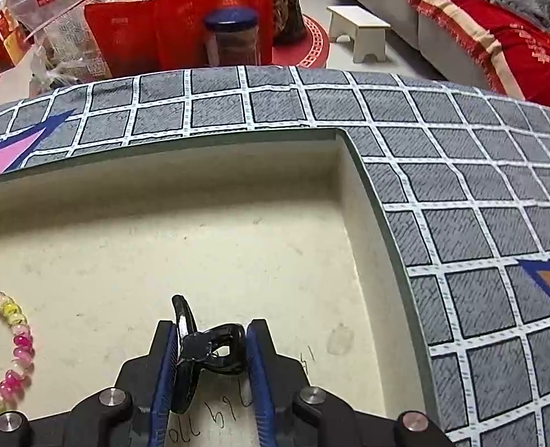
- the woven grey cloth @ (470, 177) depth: 7.8 in
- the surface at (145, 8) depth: 17.3 in
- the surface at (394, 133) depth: 8.7 in
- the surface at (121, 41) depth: 19.3 in
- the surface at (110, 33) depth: 19.1 in
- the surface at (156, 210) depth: 6.6 in
